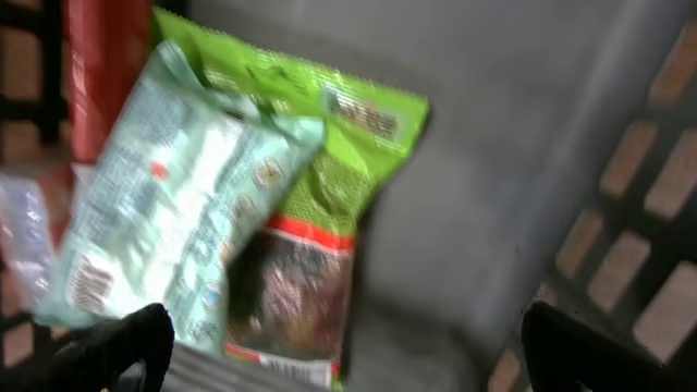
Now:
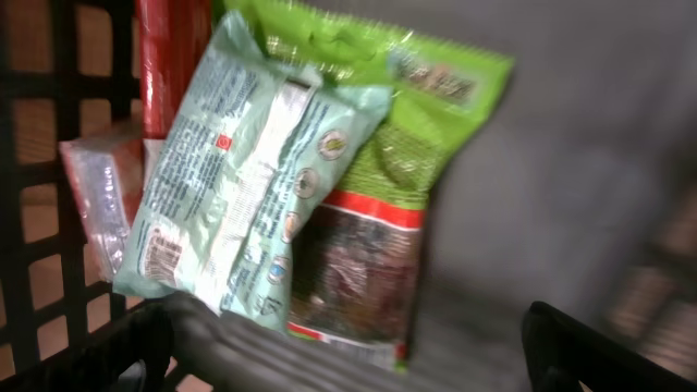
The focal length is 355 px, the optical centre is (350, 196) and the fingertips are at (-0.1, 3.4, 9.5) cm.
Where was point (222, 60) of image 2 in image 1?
[158, 90]
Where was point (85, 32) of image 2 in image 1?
[10, 54]
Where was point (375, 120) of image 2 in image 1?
[309, 151]
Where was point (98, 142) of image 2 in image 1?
[21, 167]
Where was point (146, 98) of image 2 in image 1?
[75, 124]
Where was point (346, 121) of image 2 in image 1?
[281, 151]
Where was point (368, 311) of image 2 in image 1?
[305, 332]
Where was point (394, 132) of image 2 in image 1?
[328, 162]
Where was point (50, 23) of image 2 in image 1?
out of view
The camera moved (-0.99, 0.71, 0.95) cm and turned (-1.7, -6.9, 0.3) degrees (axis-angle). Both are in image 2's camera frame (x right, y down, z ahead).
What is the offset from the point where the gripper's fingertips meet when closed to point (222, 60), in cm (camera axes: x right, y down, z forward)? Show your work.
Match in image 1: (158, 90)
Lens distortion: small
Corrected for the turn = (158, 90) rotated by (1.7, 6.9, -0.3) degrees = (208, 85)
Shift in y = 85 − 60 = 25 px
Pixels from centre = 85 − 196 = -111 px
Depth = (focal length × move down − pixels from centre × move ahead) / shift = (355 × 0.71 − (-111) × 0.95) / 25 = (252.05 − (-105.45)) / 25 = 357.5 / 25 = 14.3 cm
Right of the camera = (x − centre x) × depth / focal length = (222 − 350) × 14.3 / 355 = -5.2 cm
Down from the camera = (y − centre y) × depth / focal length = (60 − 196) × 14.3 / 355 = -5.5 cm
From the fingertips = (right, down, depth) − fingertips = (-5.2, -5.5, 14.3) − (-0.1, 3.4, 9.5) = (-5.1, -8.9, 4.8) cm
Is that point where the fingertips would close? no
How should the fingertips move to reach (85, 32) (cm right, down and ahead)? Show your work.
Match in image 1: (10, 54)
Lens distortion: small
Corrected for the turn = (10, 54) rotated by (1.7, 6.9, -0.3) degrees = (80, 58)
Shift in y = 58 − 32 = 26 px
Pixels from centre = 58 − 196 = -138 px
Depth = (focal length × move down − pixels from centre × move ahead) / shift = (355 × 0.71 − (-138) × 0.95) / 26 = (252.05 − (-131.1)) / 26 = 383.15 / 26 = 14.7 cm
Right of the camera ≈ -11.1 cm
Down from the camera ≈ -6.9 cm
From the fingertips = (right, down, depth) − fingertips = (-11.1, -6.9, 14.7) − (-0.1, 3.4, 9.5) = (-11.0, -10.3, 5.2) cm
Is that point where the fingertips would close? no
